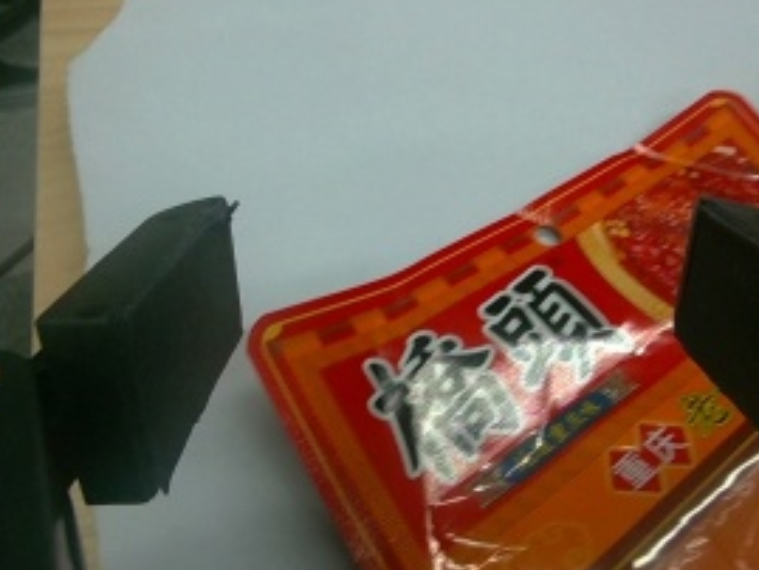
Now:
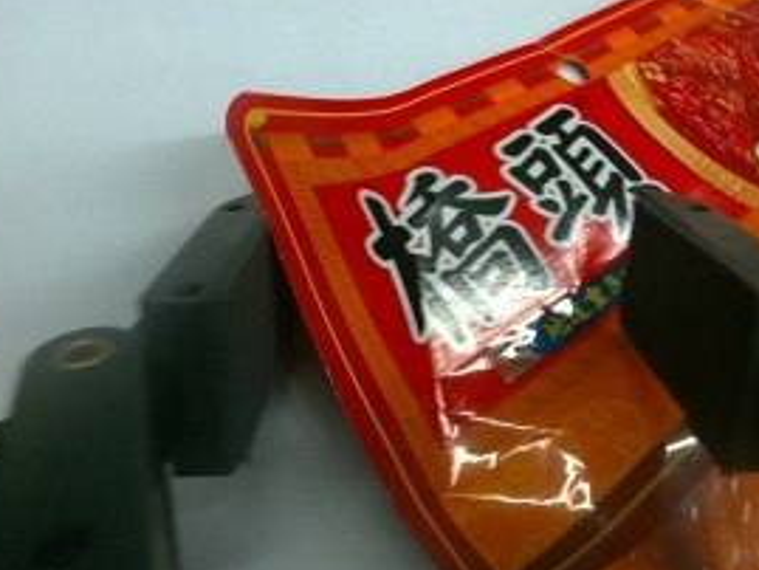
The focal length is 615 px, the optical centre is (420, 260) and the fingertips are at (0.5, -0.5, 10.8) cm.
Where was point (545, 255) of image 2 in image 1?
[517, 398]
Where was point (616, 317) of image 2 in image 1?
[577, 446]
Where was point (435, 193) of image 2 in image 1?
[429, 352]
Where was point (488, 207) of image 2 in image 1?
[471, 361]
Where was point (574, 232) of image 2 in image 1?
[542, 377]
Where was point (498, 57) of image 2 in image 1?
[483, 230]
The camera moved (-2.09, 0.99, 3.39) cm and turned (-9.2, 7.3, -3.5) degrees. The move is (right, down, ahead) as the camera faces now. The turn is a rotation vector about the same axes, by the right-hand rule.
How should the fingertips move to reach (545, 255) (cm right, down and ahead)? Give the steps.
Same point in image 1: (517, 398)
Lens distortion: small
Without the rotation = (517, 398) rotated by (9.2, -7.3, 3.5) degrees = (431, 299)
Disparity in x = 431 − 545 = -114 px
Pixels from centre = 431 − 420 = 11 px
Depth = (focal length × move right − pixels from centre × move ahead) / disparity = (615 × (-2.09) − 11 × 3.39) / (-114) = (-1285.35 − 37.29) / (-114) = -1322.64 / (-114) = 11.6 cm
Right of the camera = (x − centre x) × depth / focal length = (545 − 420) × 11.6 / 615 = 2.4 cm
Down from the camera = (y − centre y) × depth / focal length = (255 − 260) × 11.6 / 615 = -0.1 cm
From the fingertips = (right, down, depth) − fingertips = (2.4, -0.1, 11.6) − (0.5, -0.5, 10.8) = (1.9, 0.4, 0.8) cm
If I closed now, would that point be between the fingertips? maybe
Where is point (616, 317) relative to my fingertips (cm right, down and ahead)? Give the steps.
Same point in image 1: (577, 446)
Lens distortion: small
Without the rotation = (577, 446) rotated by (9.2, -7.3, 3.5) degrees = (484, 346)
Disparity in x = 484 − 616 = -132 px
Pixels from centre = 484 − 420 = 64 px
Depth = (focal length × move right − pixels from centre × move ahead) / disparity = (615 × (-2.09) − 64 × 3.39) / (-132) = (-1285.35 − 216.96) / (-132) = -1502.31 / (-132) = 11.4 cm
Right of the camera = (x − centre x) × depth / focal length = (616 − 420) × 11.4 / 615 = 3.6 cm
Down from the camera = (y − centre y) × depth / focal length = (317 − 260) × 11.4 / 615 = 1.1 cm
From the fingertips = (right, down, depth) − fingertips = (3.6, 1.1, 11.4) − (0.5, -0.5, 10.8) = (3.1, 1.6, 0.6) cm
If I closed now, would that point be between the fingertips? maybe
